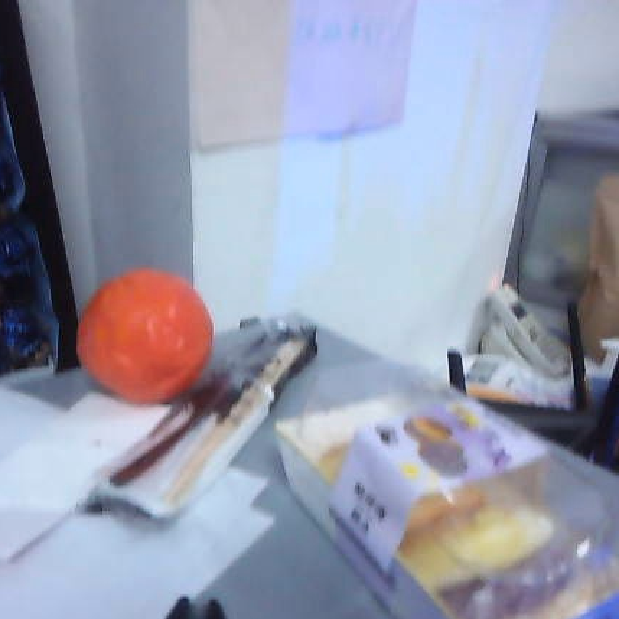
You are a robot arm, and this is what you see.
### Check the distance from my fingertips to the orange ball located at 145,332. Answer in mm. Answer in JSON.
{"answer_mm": 265}

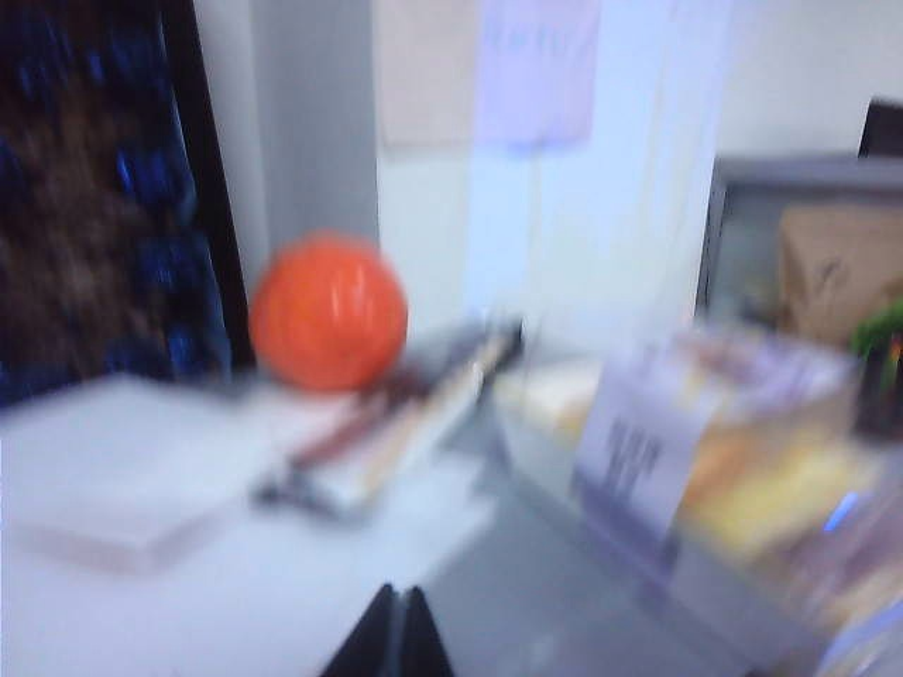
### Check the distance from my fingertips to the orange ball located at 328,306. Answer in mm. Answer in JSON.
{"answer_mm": 205}

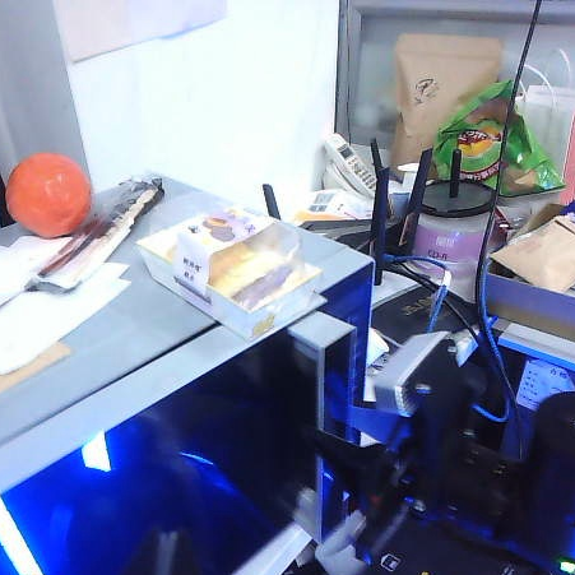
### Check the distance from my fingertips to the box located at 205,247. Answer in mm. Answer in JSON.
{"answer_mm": 325}

